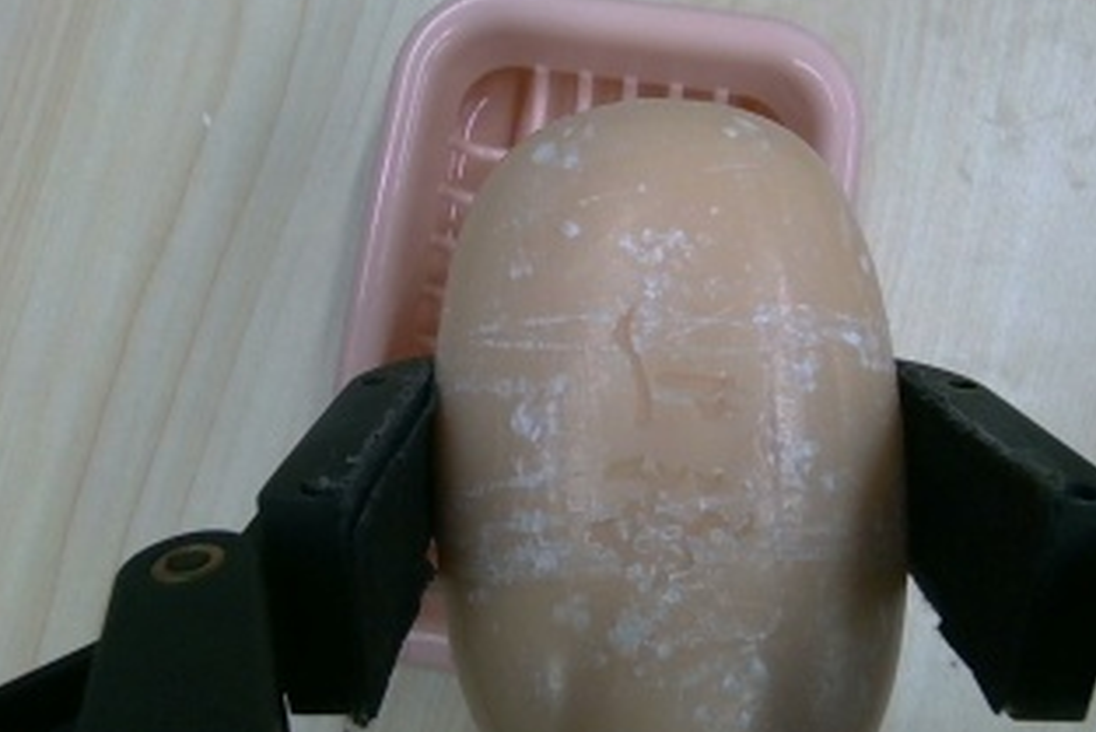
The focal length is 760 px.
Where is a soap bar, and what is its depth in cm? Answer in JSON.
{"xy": [670, 530], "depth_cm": 7.5}
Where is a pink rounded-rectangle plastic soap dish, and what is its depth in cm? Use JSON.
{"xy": [523, 57], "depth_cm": 14.7}
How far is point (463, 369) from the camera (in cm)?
8.4
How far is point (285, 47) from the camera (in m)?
0.172
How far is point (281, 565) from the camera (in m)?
0.068
